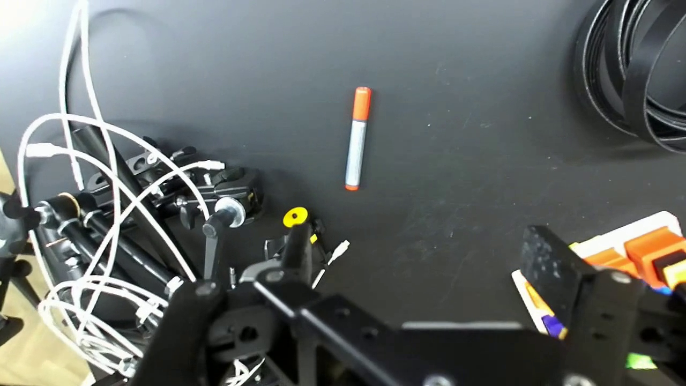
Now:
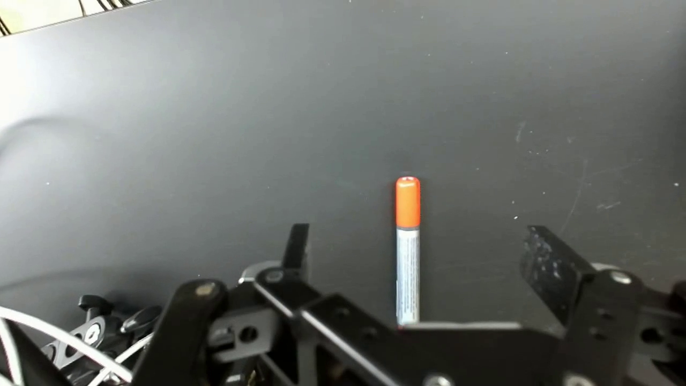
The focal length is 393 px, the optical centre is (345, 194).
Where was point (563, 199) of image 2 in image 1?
[460, 116]
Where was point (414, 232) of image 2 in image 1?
[363, 123]
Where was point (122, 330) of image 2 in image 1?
[171, 158]
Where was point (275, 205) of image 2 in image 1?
[275, 93]
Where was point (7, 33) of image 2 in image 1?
out of view
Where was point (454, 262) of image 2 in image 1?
[386, 149]
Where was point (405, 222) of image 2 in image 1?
[358, 116]
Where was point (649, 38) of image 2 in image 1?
[526, 18]
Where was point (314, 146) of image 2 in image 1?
[306, 56]
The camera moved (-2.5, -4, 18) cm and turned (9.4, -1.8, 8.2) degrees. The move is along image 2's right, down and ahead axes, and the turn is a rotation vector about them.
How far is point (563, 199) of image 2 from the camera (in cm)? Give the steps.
Same point in image 1: (460, 116)
Lens distortion: small
Without the rotation = (460, 116) rotated by (-9.4, 1.8, -8.2) degrees = (463, 165)
Disparity in x = 463 − 563 = -100 px
Pixels from centre = 463 − 345 = 118 px
Depth = (focal length × move right − pixels from centre × move ahead) ÷ disparity = (393 × (-2.5) − 118 × 18) ÷ (-100) = (-982.5 − 2124) ÷ (-100) = -3106.5 ÷ (-100) = 31.1 cm
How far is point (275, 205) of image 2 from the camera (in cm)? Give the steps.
Same point in image 1: (275, 93)
Lens distortion: small
Without the rotation = (275, 93) rotated by (-9.4, 1.8, -8.2) degrees = (281, 169)
Disparity in y = 169 − 205 = -36 px
Pixels from centre = 169 − 194 = -25 px
Depth = (focal length × move down − pixels from centre × move ahead) ÷ disparity = (393 × (-4) − (-25) × 18) ÷ (-36) = (-1572 − (-450)) ÷ (-36) = -1122 ÷ (-36) = 31.2 cm
